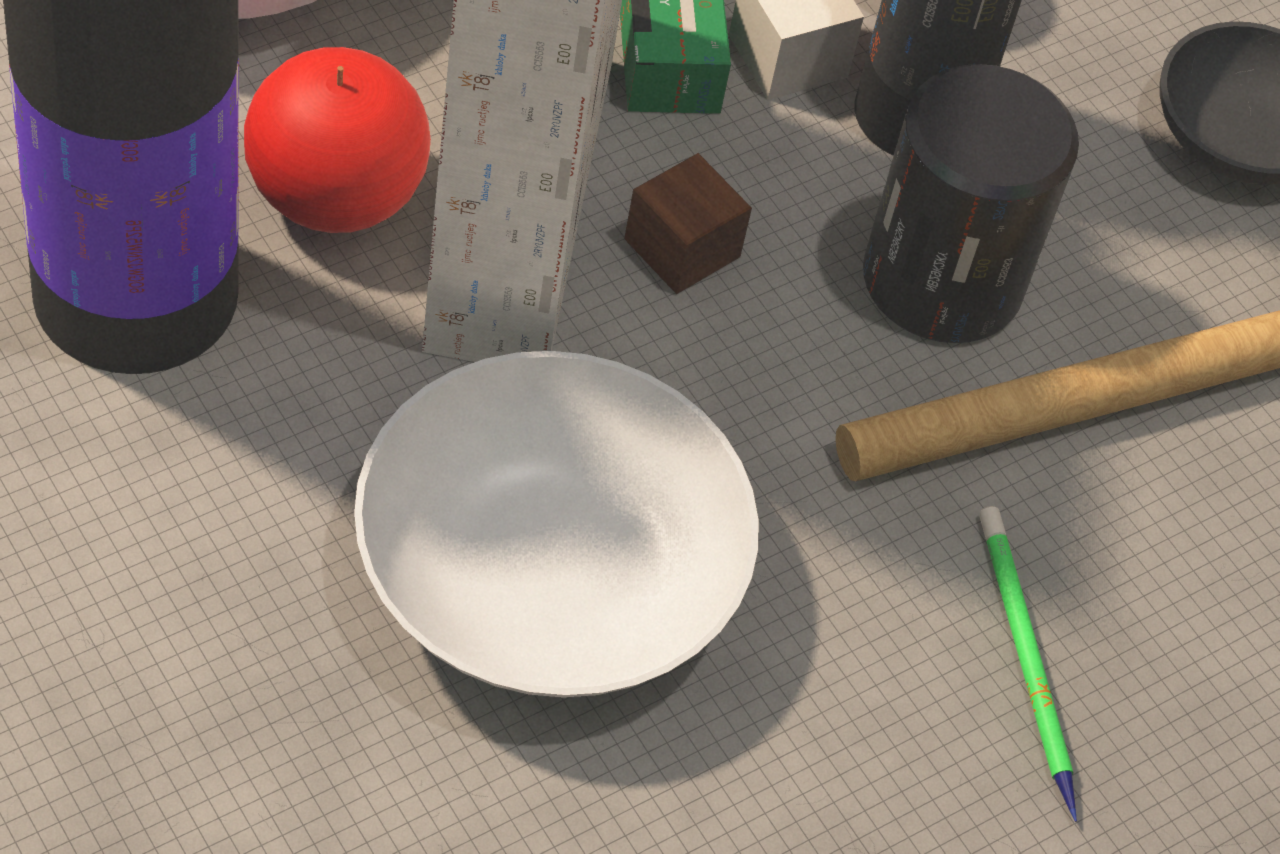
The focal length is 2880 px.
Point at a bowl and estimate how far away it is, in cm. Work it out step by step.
Position in the image: (556, 523)
Opposite edges: (356, 524), (757, 524)
Size in the image = 757 − 356 = 401 px
Physical size ≈ 16.2 cm
Distance from the camera = focal length × physical size ÷ size in the image = 2880 × 16.2 ÷ 401 = 116.3 cm
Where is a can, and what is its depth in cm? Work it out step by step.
Position in the image: (969, 202)
Opposite edges: (916, 334), (1015, 71)
Size in the image = √((1015 − 916)² + (334 − 71)²) = 281 px
Physical size ≈ 12.5 cm
Distance from the camera = focal length × physical size ÷ size in the image = 2880 × 12.5 ÷ 281 = 128.1 cm
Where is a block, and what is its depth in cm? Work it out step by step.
Position in the image: (687, 223)
Opposite edges: (648, 181), (727, 264)
Size in the image = √((727 − 648)² + (264 − 181)²) = 115 px
Physical size ≈ 5.3 cm
Distance from the camera = focal length × physical size ÷ size in the image = 2880 × 5.3 ÷ 115 = 132.7 cm
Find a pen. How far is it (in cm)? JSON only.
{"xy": [1029, 654], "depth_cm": 118.5}
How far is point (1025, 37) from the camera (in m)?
1.391
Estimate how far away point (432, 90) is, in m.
1.329
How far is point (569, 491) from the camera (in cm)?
120.9
